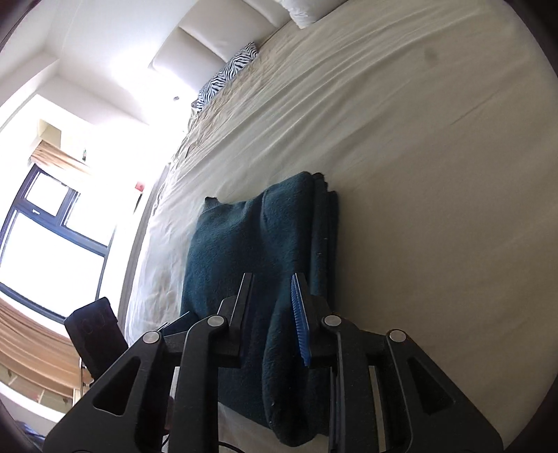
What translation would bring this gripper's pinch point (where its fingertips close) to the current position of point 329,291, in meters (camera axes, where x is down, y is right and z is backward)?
(0.034, 0.056, -0.083)

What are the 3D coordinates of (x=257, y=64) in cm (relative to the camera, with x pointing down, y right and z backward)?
(-84.5, -9.1, -90.2)

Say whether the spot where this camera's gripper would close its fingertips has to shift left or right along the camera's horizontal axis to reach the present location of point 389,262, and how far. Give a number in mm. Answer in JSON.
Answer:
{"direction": "right", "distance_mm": 108}

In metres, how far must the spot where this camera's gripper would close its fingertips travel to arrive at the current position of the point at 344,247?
0.122

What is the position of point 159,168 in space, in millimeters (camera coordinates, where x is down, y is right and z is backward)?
(-581, -1188, -1944)

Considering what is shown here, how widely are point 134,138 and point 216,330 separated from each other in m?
2.432

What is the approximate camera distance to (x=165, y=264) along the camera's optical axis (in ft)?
1.961

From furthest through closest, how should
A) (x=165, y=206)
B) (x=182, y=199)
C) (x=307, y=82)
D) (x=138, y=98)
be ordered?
(x=138, y=98), (x=165, y=206), (x=182, y=199), (x=307, y=82)

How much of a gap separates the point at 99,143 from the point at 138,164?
566 mm

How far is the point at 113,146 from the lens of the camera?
1.694 metres

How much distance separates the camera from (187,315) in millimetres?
287

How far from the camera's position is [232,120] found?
0.708 metres

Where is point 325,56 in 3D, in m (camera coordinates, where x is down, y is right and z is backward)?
(-0.450, 0.136, -0.432)

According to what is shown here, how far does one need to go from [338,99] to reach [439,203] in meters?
0.263

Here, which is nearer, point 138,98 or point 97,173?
point 138,98

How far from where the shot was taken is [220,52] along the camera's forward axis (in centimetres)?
115.4

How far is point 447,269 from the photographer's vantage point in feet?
0.456

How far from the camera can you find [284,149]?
380 mm

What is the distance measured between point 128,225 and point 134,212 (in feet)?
0.606

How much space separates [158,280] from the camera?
23.43 inches

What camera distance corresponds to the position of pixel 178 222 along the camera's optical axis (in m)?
0.647

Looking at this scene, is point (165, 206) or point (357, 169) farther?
point (165, 206)

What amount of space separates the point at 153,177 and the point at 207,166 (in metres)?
1.684

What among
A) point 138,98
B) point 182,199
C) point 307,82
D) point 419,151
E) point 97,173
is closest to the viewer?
point 419,151

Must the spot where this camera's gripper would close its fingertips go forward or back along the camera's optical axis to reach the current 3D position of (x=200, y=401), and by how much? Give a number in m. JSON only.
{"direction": "back", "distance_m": 0.086}

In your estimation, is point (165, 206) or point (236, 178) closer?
point (236, 178)

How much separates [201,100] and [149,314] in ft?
4.626
